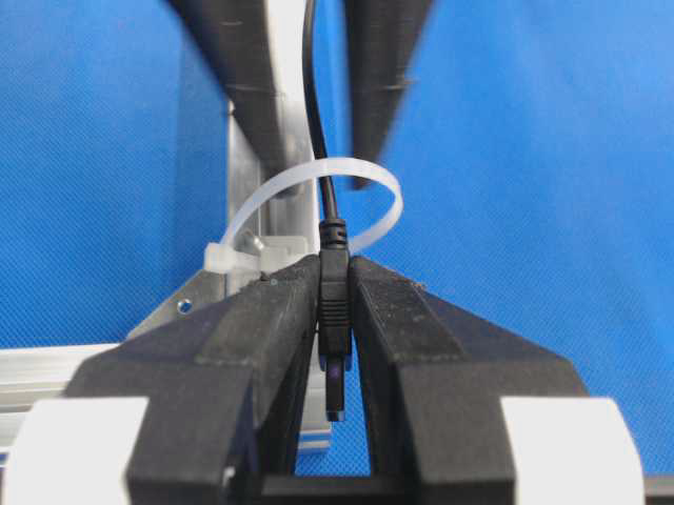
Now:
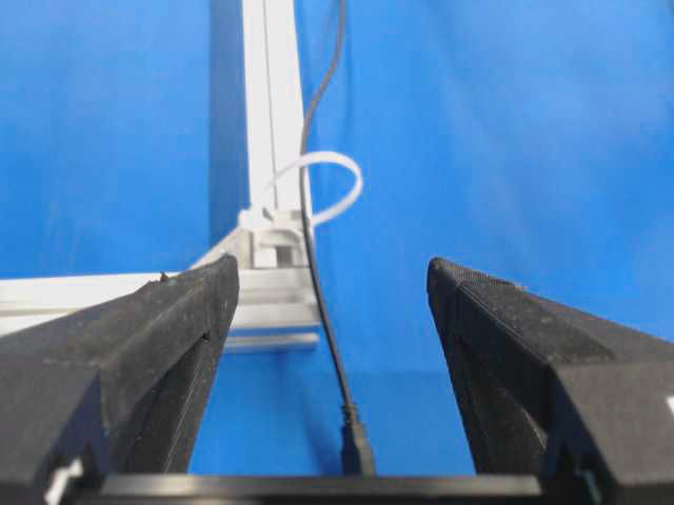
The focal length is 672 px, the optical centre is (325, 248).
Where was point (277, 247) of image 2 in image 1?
hidden
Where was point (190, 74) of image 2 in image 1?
[152, 23]
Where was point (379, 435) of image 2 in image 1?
out of view
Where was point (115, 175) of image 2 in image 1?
[37, 174]
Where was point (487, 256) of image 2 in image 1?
[586, 296]
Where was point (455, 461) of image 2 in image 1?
out of view
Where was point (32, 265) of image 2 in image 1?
out of view
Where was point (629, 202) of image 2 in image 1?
out of view
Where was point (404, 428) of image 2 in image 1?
out of view
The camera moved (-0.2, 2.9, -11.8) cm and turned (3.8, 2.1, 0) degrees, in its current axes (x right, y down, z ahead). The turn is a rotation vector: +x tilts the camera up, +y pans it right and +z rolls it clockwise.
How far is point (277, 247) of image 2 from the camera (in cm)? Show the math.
Match in image 1: hidden, so can't triangulate
Depth by eye ≈ 31.4 cm
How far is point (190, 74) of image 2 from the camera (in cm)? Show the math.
Match in image 1: (152, 23)
Lens distortion: small
With the camera's turn undone = (152, 23) rotated by (-3.8, -2.1, 0) degrees = (129, 70)
Shift in x = 129 − 190 = -61 px
Pixels from centre = 129 − 325 = -196 px
Depth = (focal length × move right − pixels from centre × move ahead) ÷ shift = (672 × (-0.2) − (-196) × (-11.8)) ÷ (-61) = (-134.4 − 2312.8) ÷ (-61) = -2447.2 ÷ (-61) = 40.1 cm
